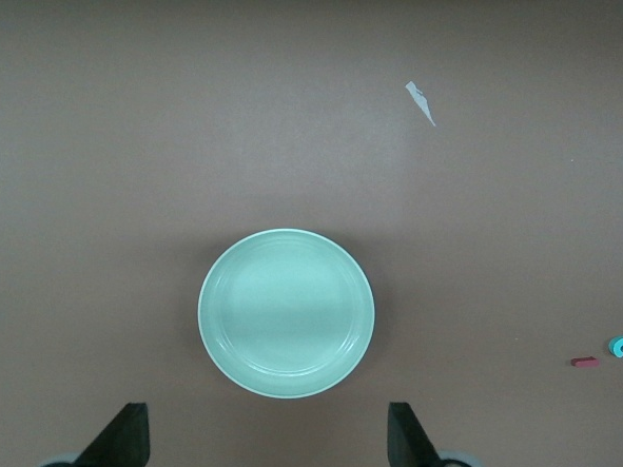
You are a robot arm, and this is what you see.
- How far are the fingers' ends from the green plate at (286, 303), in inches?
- 12.4 in
